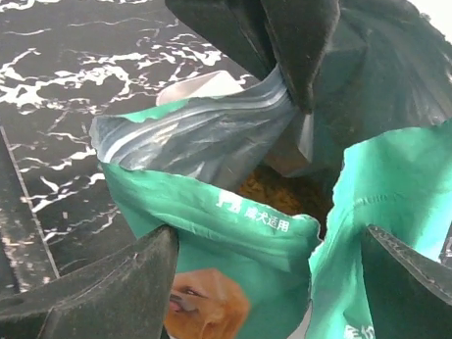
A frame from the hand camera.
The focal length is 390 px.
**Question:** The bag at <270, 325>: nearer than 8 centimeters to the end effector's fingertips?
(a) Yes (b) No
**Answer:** (a)

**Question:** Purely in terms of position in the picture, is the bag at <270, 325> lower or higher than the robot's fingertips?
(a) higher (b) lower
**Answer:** (b)

